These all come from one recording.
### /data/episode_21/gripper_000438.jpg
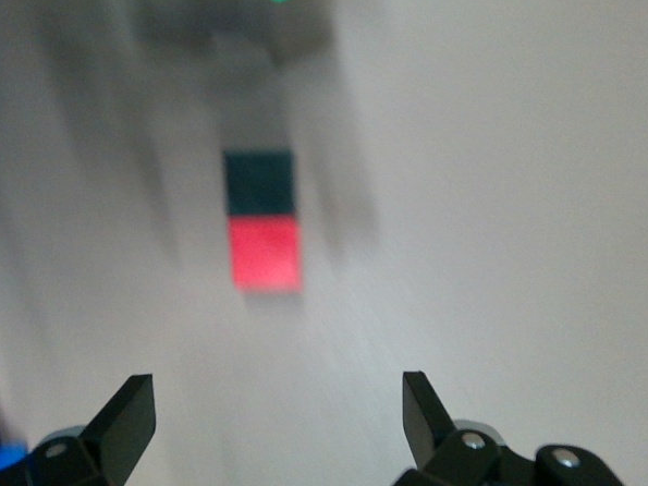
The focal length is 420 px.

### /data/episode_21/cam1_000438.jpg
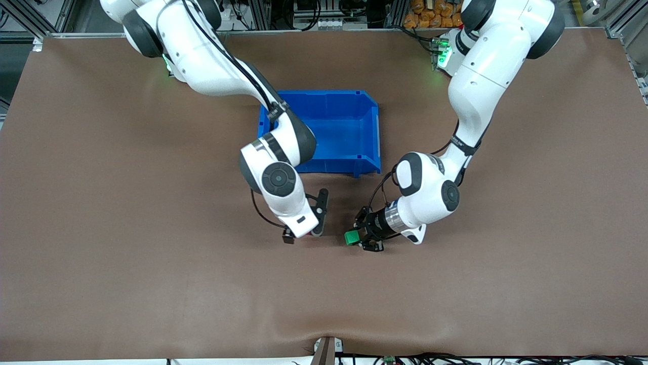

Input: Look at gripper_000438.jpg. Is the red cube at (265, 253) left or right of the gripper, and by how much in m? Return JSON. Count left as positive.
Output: {"left_m": 0.009}
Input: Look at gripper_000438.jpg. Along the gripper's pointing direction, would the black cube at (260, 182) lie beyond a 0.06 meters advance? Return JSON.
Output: {"result": true}
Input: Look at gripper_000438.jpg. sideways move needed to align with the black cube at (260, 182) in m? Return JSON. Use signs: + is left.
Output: {"left_m": 0.014}
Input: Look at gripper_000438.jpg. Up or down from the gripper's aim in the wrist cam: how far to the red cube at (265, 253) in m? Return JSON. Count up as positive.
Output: {"up_m": 0.041}
